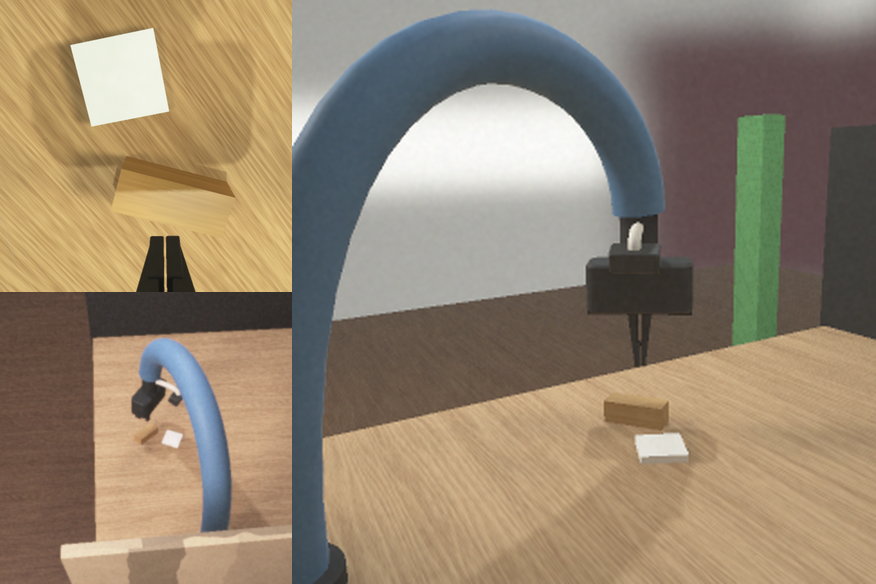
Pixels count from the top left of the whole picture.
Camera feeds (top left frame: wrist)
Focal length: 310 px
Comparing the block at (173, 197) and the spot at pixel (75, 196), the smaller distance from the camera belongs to the block at (173, 197).
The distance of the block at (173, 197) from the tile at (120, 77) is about 8.8 centimeters.
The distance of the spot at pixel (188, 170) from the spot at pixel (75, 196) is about 9.0 centimeters.
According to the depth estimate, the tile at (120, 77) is 20.8 centimeters from the camera.
